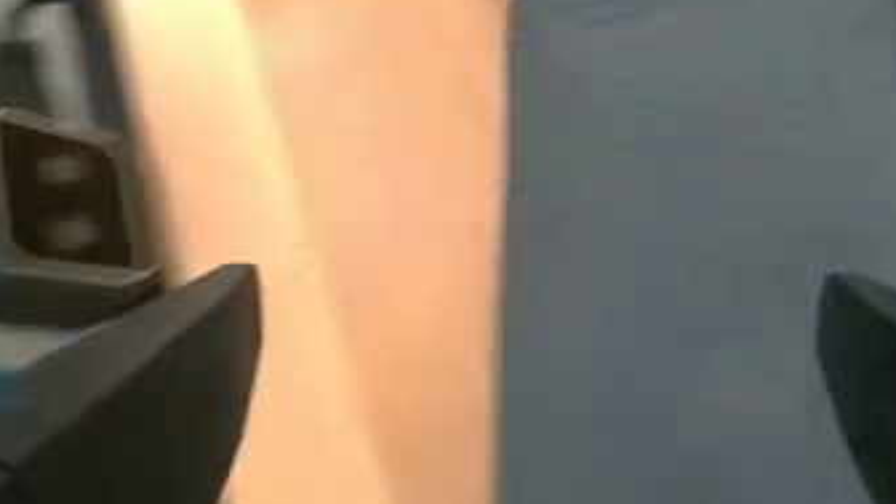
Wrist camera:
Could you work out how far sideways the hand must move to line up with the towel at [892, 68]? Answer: 2.6 in to the right
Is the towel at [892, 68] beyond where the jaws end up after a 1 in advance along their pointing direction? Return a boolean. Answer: True
